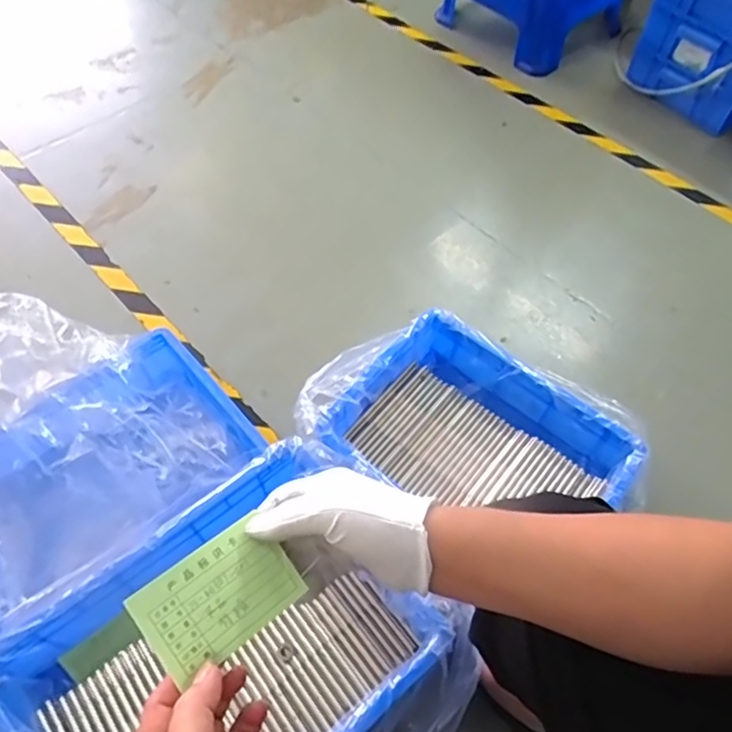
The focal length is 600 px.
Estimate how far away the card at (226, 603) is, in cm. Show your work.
Endpoints: (147, 645), (283, 550)
Real span ≈ 10.5 cm
Span in pixels = sqrt((283 - 147)^2 + (645 - 550)^2) = 166 px
Depth = focal length * real span / span in pixels = 600 * 10.5 / 166 = 38.0 cm
